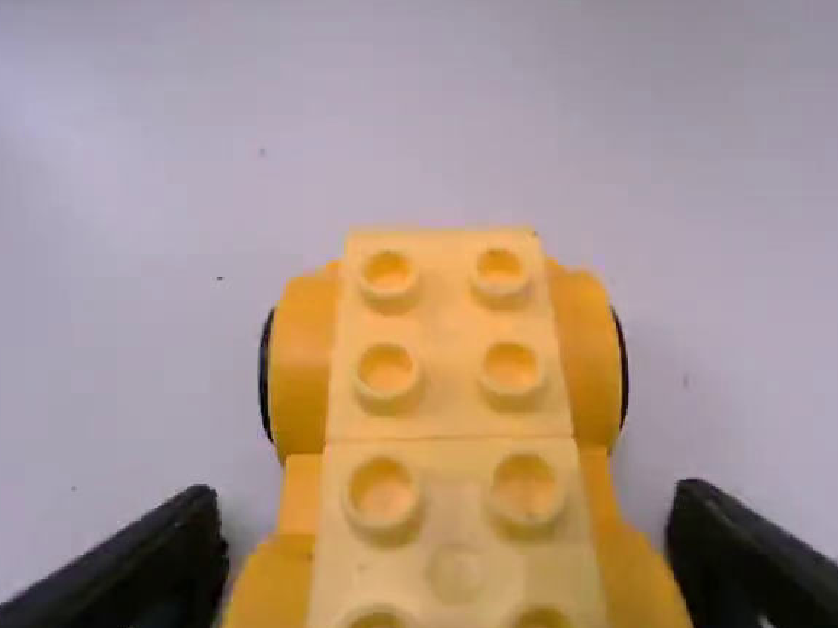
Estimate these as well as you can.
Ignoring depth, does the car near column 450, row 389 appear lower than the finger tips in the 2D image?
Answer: No.
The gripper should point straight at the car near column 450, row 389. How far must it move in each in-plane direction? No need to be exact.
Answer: Right: 0 centimetres and up: 3 centimetres.
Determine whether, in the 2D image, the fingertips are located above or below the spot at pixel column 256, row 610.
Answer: Above.
